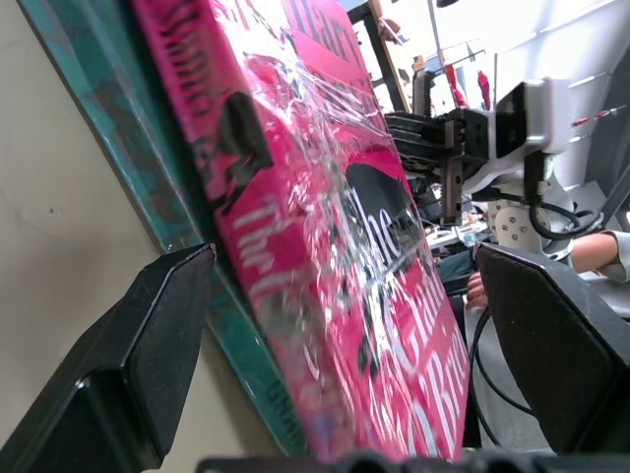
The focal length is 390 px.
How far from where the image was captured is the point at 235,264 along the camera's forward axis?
4.84 inches

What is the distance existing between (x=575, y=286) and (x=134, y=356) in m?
0.079

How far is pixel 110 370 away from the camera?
57 mm

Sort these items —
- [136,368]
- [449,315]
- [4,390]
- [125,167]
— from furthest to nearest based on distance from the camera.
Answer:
[449,315], [125,167], [4,390], [136,368]

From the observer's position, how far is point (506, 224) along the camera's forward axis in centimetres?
37.4

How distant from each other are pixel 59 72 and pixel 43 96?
0.035 ft

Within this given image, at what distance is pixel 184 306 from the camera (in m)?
0.082

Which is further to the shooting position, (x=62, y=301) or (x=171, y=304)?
(x=62, y=301)

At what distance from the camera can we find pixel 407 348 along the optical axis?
0.179 m

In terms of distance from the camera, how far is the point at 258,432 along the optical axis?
5.96 inches

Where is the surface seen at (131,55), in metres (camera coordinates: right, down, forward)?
(-0.055, -0.055, 0.115)

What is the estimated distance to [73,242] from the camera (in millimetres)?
110

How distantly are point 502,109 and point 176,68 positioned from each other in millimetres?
264

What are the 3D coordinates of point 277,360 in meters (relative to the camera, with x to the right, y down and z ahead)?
(-0.012, 0.040, 0.127)

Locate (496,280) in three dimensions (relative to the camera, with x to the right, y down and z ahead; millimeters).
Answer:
(44, 10, 94)

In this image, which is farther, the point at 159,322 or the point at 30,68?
the point at 30,68

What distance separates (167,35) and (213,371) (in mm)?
110

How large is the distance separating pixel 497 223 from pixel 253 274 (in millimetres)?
327

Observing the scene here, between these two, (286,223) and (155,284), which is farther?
(286,223)

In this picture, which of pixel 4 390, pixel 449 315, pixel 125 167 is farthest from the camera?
pixel 449 315

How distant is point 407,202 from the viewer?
0.801 feet

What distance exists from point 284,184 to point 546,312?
0.247 feet

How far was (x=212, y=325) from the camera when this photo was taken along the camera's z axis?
0.438 ft
